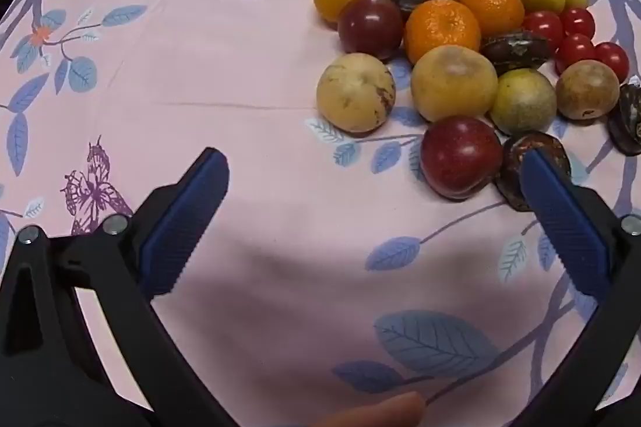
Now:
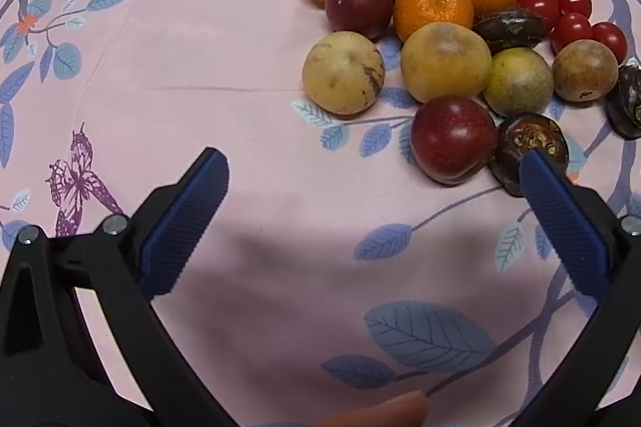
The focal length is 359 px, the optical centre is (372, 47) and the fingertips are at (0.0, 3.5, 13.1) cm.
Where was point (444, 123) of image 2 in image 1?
[452, 141]
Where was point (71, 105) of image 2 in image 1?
[87, 117]
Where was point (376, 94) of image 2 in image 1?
[387, 113]
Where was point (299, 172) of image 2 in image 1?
[311, 186]
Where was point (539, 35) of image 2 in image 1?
[543, 56]
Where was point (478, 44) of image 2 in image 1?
[485, 66]
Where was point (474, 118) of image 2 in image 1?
[481, 137]
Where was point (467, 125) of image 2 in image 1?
[474, 143]
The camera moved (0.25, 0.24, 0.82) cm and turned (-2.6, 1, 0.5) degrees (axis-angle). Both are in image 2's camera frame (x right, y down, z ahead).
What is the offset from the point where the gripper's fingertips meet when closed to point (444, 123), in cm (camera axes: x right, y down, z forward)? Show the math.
In image 1: (452, 141)
Lens distortion: small
Corrected for the turn = (452, 141) rotated by (2.6, -1, -0.5) degrees = (445, 123)
Shift in x = 445 - 444 = 1 px, too small to triangulate
Estimated depth ≈ 14.4 cm
Right of the camera = (x - centre x) * depth / focal length = (444 - 372) * 14.4 / 359 = 2.9 cm
Down from the camera = (y - centre y) * depth / focal length = (123 - 47) * 14.4 / 359 = 3.0 cm
From the fingertips = (right, down, depth) - fingertips = (2.9, 3.0, 14.4) - (0.0, 3.5, 13.1) = (2.9, -0.5, 1.3) cm
Between the fingers? maybe
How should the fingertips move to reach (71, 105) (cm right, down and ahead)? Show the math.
In image 1: (87, 117)
Lens distortion: too large to triangulate
Estimated depth ≈ 16.8 cm
Right of the camera ≈ -19.4 cm
Down from the camera ≈ 3.7 cm
From the fingertips = (right, down, depth) - fingertips = (-19.4, 3.7, 16.8) - (0.0, 3.5, 13.1) = (-19.4, 0.2, 3.7) cm
Between the fingers? no
